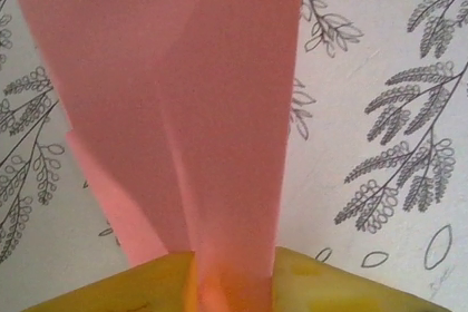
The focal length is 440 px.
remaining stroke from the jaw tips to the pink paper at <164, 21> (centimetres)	4.9
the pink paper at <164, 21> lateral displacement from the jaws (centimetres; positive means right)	-1.8
